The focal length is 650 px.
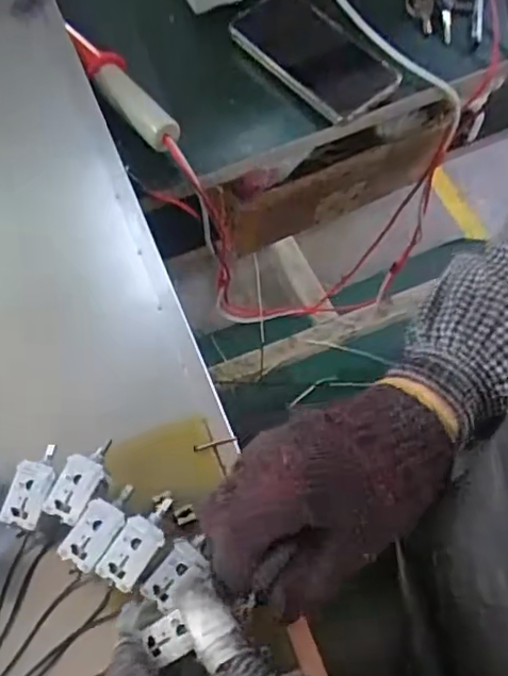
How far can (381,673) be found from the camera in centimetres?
41.7

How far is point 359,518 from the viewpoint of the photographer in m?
0.323

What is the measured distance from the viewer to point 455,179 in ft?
4.464

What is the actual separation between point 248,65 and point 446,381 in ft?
1.427

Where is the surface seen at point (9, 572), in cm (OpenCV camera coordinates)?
(-16.1, 15.4, 40.0)

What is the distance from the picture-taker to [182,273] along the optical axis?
123.1 centimetres

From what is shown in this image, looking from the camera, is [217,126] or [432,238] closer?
[217,126]

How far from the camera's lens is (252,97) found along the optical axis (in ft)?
2.239

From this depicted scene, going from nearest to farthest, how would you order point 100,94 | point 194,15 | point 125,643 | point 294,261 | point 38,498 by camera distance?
point 125,643 → point 38,498 → point 100,94 → point 194,15 → point 294,261

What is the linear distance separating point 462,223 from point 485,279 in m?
1.136

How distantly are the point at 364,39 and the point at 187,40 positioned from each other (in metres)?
0.171

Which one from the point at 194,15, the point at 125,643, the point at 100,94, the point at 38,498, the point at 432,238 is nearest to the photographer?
the point at 125,643

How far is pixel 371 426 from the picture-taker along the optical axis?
1.136ft

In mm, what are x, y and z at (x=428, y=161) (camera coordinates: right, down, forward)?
(192, -193, 771)

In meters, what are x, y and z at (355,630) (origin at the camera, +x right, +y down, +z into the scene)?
(0.068, 0.196, 0.420)

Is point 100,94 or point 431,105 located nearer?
point 100,94

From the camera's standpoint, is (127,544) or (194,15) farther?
(194,15)

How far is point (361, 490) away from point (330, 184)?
1.610 feet

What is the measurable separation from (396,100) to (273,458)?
44.3 cm

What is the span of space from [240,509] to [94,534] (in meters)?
0.091

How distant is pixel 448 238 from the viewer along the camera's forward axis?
1477 millimetres

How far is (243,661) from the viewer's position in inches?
11.67

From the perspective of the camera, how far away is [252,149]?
0.719 meters
